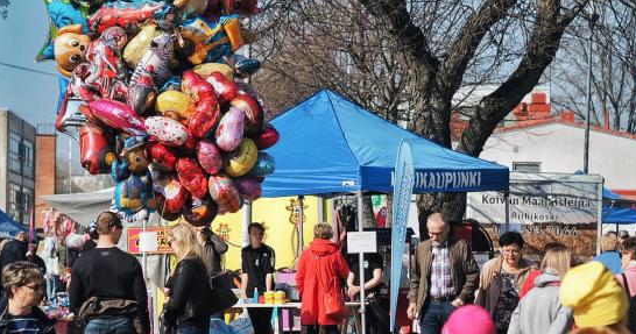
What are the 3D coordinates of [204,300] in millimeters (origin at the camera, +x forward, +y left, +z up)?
(17527, 913, -1077)

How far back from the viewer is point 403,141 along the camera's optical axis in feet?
74.7

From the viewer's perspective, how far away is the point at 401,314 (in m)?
28.8

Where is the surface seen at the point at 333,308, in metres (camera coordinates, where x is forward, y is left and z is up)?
(24.16, -0.17, -1.57)

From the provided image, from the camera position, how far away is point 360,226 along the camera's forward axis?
25.1 meters

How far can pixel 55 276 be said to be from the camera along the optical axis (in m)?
52.2

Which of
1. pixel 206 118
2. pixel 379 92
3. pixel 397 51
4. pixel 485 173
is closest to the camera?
pixel 206 118

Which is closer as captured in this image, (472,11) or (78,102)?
(78,102)

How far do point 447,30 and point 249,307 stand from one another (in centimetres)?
540

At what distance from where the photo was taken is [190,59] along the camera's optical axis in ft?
55.3

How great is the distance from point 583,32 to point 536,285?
64.4 feet

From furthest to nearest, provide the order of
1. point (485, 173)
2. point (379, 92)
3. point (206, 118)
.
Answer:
1. point (379, 92)
2. point (485, 173)
3. point (206, 118)

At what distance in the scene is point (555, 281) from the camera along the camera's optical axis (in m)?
14.1

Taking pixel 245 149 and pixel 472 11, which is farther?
pixel 472 11

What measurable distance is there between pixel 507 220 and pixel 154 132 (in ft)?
51.2

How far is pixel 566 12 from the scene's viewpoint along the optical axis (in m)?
30.4

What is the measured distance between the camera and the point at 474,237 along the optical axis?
32.2 m

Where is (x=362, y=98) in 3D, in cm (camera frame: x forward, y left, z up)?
(5208, -107, 164)

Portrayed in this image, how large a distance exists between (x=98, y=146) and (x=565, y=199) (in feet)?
59.5

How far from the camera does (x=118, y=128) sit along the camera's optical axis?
53.9 ft

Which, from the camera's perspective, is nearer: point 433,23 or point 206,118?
point 206,118

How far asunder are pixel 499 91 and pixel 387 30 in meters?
2.64

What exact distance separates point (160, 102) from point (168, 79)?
37cm
